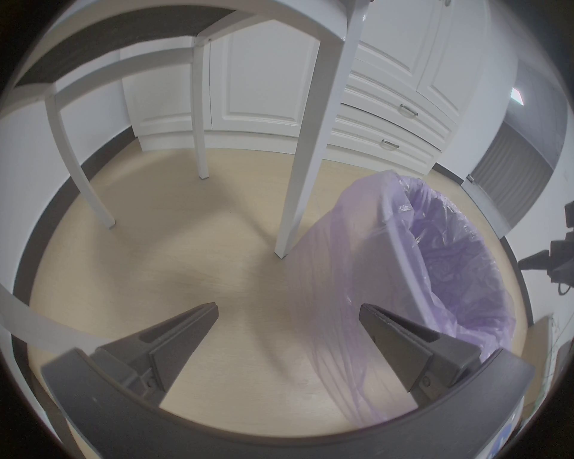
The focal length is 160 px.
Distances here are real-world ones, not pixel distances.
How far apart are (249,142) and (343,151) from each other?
1.422 feet

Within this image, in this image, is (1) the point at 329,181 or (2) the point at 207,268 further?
(1) the point at 329,181

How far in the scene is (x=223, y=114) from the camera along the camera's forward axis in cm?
48.6

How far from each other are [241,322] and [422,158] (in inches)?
42.92

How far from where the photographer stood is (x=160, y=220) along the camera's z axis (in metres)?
0.34

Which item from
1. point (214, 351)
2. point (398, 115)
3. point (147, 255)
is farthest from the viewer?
point (398, 115)

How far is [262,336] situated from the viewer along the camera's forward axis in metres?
0.23

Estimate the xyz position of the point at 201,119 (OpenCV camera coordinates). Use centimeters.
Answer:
(-22.3, -29.0, 31.9)

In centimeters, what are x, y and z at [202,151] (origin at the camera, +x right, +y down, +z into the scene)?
(-24.7, -23.2, 39.1)

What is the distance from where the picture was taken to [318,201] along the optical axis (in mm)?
484

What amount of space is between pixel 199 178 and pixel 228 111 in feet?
0.95

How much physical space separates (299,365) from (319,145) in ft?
1.07

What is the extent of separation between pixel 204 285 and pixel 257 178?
374 mm

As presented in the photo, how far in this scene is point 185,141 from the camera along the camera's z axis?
552 mm

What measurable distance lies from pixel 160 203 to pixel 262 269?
0.36 m

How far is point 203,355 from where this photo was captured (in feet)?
0.64

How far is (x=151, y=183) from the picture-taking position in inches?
16.37

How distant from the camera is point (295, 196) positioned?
0.21m

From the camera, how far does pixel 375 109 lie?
0.48m

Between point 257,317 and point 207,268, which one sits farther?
point 207,268

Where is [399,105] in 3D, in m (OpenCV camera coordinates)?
(0.471, -0.523, 0.441)

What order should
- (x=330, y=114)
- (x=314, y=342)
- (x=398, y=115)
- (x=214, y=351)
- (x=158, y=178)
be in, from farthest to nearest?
1. (x=398, y=115)
2. (x=158, y=178)
3. (x=314, y=342)
4. (x=214, y=351)
5. (x=330, y=114)
